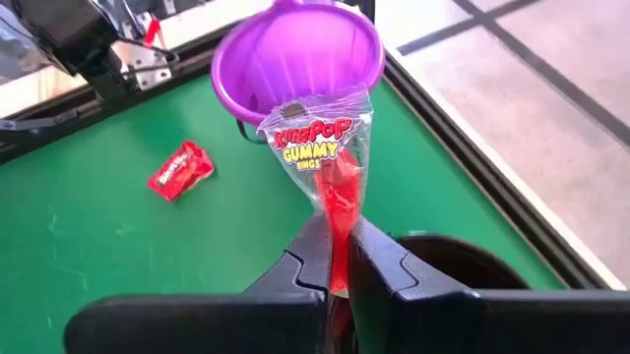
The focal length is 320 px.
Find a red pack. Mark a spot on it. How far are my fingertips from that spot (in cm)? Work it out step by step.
Where the fingertips would meet: at (344, 229), depth ≈ 10.9 cm
Red pack: at (189, 167), depth ≈ 40.7 cm
Ahead = object depth − fingertip depth = 40.7 − 10.9 = 29.8 cm
Right of the fingertips ≈ -16.8 cm
Down from the fingertips ≈ -2.8 cm
Total distance = √(ahead² + right² + down²) = √(29.8² + (-16.8)² + (-2.8)²) = 34.3 cm
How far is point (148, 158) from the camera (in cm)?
44.0
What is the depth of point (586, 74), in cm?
144.6
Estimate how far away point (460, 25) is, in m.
1.692
